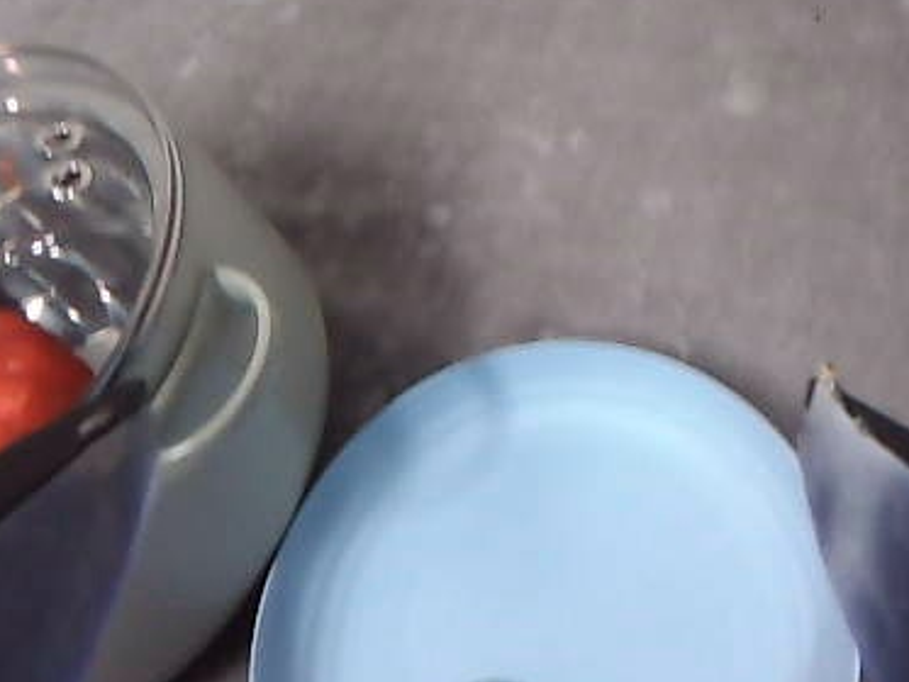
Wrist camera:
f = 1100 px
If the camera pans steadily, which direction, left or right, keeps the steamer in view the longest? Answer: left
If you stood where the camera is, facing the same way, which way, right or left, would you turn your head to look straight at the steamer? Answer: left
